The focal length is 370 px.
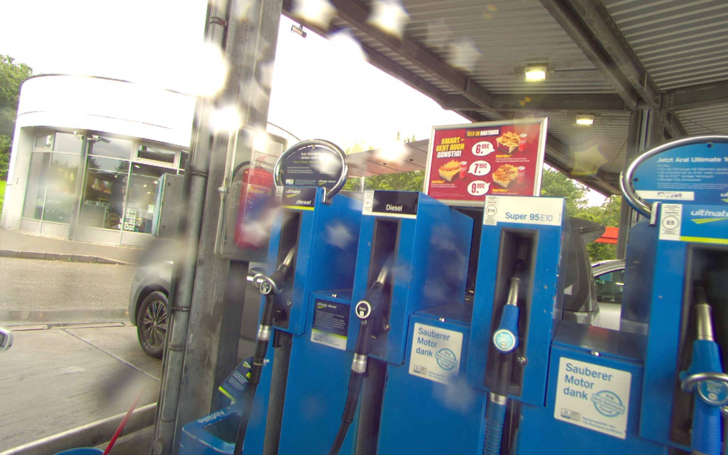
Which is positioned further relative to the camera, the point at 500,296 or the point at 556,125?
the point at 500,296

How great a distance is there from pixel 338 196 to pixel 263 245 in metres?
0.64

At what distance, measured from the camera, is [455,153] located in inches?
57.7

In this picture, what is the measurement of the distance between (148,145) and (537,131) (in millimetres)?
14835

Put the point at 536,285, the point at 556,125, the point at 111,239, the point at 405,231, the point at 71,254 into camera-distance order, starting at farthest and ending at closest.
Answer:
the point at 111,239
the point at 71,254
the point at 536,285
the point at 556,125
the point at 405,231

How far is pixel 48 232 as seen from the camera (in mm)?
13129

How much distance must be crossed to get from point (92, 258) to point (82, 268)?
3.20 ft

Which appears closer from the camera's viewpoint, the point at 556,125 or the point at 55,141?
the point at 556,125

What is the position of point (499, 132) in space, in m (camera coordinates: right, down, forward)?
(0.50, -0.37, 1.39)

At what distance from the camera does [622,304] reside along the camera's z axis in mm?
1337

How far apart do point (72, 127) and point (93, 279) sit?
7.98 meters

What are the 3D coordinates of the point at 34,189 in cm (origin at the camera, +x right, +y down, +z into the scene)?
(-1255, -177, 1419)

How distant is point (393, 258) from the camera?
189cm

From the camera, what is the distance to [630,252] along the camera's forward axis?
4.47ft

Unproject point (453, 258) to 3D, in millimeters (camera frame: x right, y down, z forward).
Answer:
(340, 79, 1449)

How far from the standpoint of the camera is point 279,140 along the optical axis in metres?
1.94

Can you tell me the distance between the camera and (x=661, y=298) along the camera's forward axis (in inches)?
48.7

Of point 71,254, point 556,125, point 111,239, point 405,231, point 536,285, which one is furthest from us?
point 111,239

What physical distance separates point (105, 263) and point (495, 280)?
10557mm

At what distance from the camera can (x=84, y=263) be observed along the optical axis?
923cm

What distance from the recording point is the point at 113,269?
9026mm

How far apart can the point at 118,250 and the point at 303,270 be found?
37.0ft

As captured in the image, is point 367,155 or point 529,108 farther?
point 367,155
